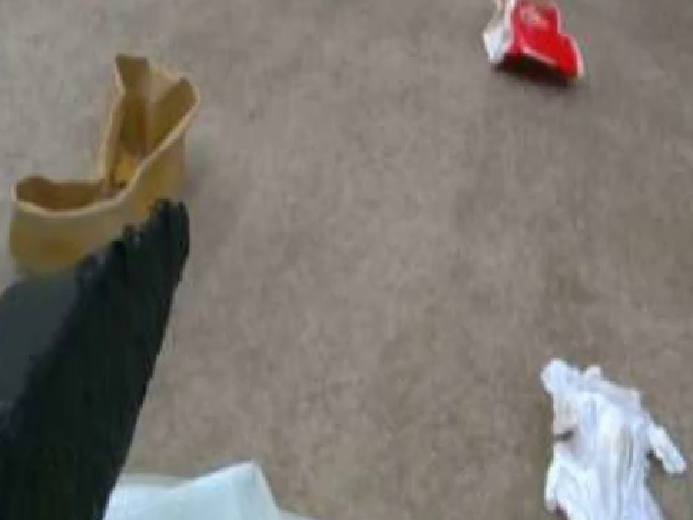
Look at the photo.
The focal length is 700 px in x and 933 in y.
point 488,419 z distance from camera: 47 cm.
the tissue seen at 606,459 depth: 42 cm.
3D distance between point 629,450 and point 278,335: 25 cm.
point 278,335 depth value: 52 cm.
